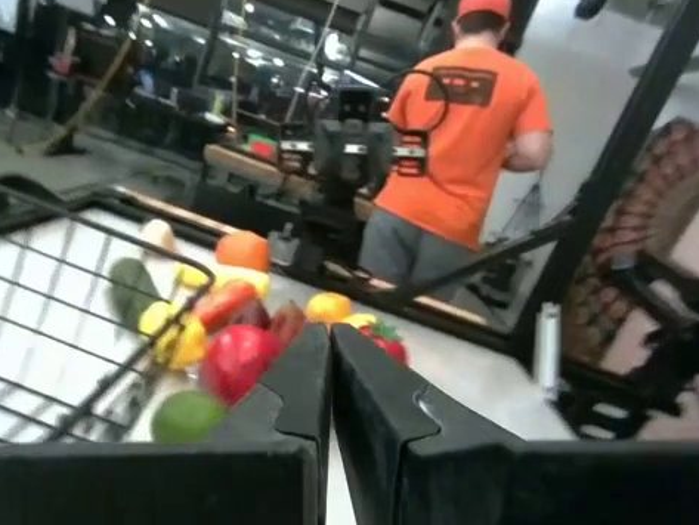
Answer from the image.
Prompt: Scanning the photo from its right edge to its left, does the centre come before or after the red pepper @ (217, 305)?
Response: before

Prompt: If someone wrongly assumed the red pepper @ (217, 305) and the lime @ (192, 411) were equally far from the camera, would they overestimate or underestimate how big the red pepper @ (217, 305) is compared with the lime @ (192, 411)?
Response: underestimate

